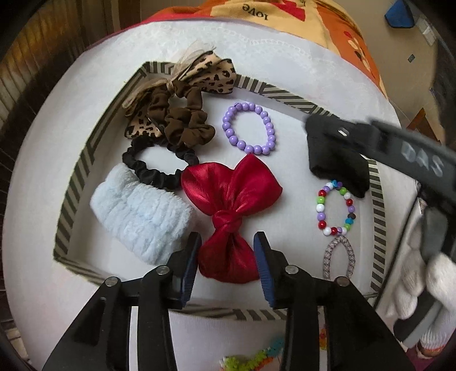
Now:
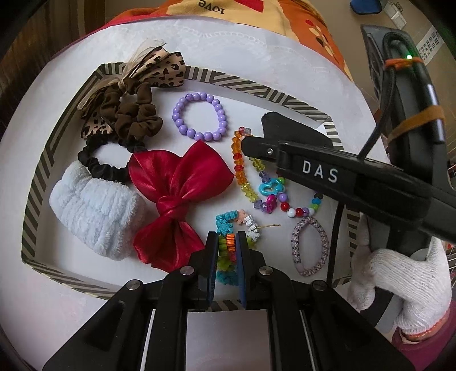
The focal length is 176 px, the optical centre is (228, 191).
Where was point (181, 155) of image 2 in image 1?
[233, 168]
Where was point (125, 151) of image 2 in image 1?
[173, 156]
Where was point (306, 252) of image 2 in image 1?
[335, 270]
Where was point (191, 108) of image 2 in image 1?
[240, 117]
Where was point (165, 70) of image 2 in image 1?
[215, 77]
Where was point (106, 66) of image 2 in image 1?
[151, 64]
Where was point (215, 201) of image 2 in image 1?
[260, 215]
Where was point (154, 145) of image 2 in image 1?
[203, 153]
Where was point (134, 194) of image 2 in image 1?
[188, 206]
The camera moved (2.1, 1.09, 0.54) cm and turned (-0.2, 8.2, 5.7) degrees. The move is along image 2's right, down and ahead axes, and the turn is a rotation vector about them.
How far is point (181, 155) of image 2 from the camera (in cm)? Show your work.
Match in image 1: (233, 168)
Lens distortion: small
Without the rotation = (233, 168) rotated by (0.2, -8.2, -5.7) degrees = (205, 168)
Parallax in x = 205 - 181 = 24 px
Pixels from centre = 205 - 228 = -23 px
Depth = (focal length * move right - pixels from centre * move ahead) / parallax = (176 * 2.1 - (-23) * 0.54) / 24 = (369.6 - (-12.42)) / 24 = 382.02 / 24 = 15.9 cm
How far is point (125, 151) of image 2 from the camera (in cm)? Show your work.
Match in image 1: (173, 156)
Lens distortion: too large to triangulate
Estimated depth: about 14.3 cm
